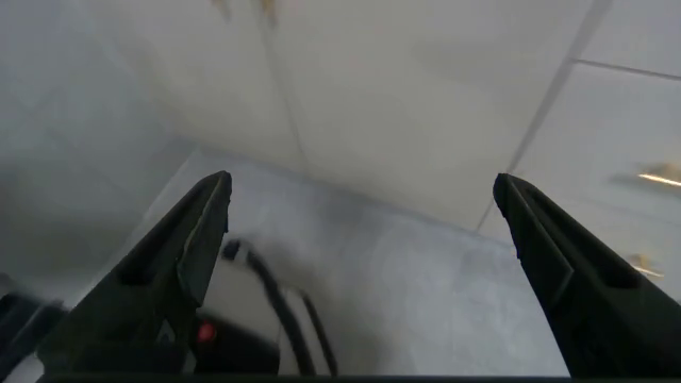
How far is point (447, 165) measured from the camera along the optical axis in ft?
1.72

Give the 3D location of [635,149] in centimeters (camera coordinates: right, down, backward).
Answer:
(32.2, -4.6, -37.6)

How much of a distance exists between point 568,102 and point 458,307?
528mm

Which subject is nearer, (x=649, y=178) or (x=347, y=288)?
(x=649, y=178)

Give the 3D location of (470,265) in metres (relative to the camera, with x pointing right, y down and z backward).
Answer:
(0.300, 0.170, -0.798)

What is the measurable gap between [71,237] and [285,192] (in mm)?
522

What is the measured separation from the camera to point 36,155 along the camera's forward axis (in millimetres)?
700

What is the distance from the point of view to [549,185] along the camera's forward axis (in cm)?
47.4

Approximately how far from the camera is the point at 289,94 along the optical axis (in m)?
0.53

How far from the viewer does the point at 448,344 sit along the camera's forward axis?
72.6cm

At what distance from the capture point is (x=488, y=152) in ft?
1.53

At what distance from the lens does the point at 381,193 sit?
2.213ft

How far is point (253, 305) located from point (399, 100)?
59.3cm

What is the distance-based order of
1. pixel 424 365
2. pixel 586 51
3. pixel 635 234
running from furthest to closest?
pixel 424 365
pixel 635 234
pixel 586 51

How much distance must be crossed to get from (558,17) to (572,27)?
0.63 inches

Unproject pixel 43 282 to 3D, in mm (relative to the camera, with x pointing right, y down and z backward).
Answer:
(-688, 211, -796)

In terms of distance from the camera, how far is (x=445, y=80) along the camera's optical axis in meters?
0.40

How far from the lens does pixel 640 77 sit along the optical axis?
0.31m

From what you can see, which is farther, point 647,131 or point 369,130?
point 369,130

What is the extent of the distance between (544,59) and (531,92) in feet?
0.14

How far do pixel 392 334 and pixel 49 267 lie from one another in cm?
79.9

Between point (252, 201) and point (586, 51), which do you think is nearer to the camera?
point (586, 51)

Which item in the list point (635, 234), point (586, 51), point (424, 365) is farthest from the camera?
point (424, 365)
